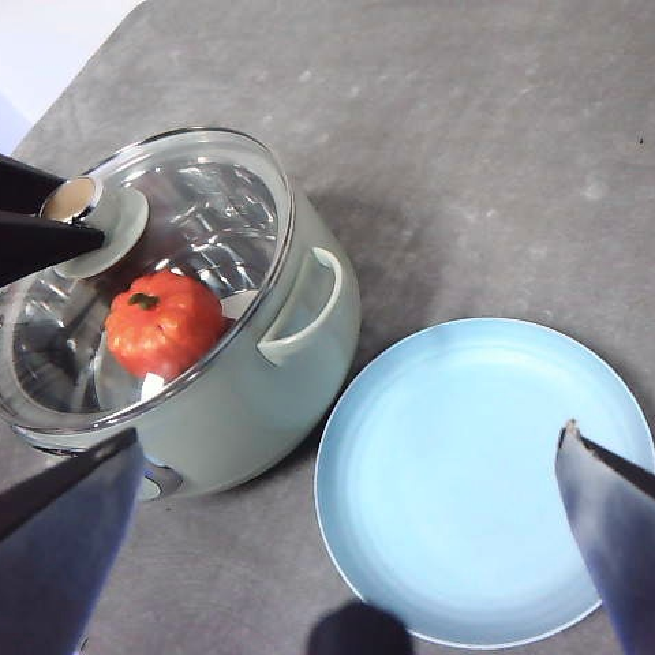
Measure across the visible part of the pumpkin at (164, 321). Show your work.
True span ≈ 7.5 cm
Opposite edges: (118, 361), (206, 287)
Apparent span = √((206 - 118)² + (361 - 287)²) = 115 px
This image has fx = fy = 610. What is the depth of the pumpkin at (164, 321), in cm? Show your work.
Depth = focal length · true span / apparent span = 610 · 7.5 / 115 = 39.8 cm
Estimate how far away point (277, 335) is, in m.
0.345
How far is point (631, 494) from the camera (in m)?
0.103
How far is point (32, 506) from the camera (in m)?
0.092
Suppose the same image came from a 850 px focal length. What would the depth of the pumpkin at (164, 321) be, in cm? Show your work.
Depth = focal length · true span / apparent span = 850 · 7.5 / 115 = 55.4 cm
